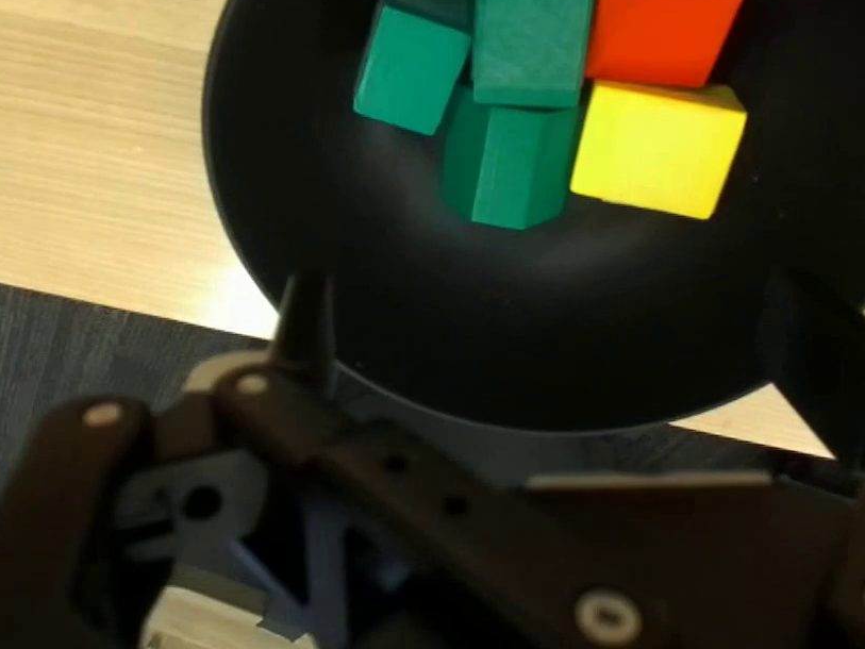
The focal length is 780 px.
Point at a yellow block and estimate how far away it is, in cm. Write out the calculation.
Pixel: (659, 149)
Endpoints: (583, 128), (733, 157)
Span in pixels = sqrt((733 - 583)^2 + (157 - 128)^2) = 153 px
Actual span: about 4.0 cm
Distance from the camera = focal length * actual span / span in pixels = 780 * 4.0 / 153 = 20.4 cm
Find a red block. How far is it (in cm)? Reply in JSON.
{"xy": [667, 0], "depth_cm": 18.6}
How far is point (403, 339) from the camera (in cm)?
23.8
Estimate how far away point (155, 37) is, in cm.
25.8
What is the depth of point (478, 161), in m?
0.218
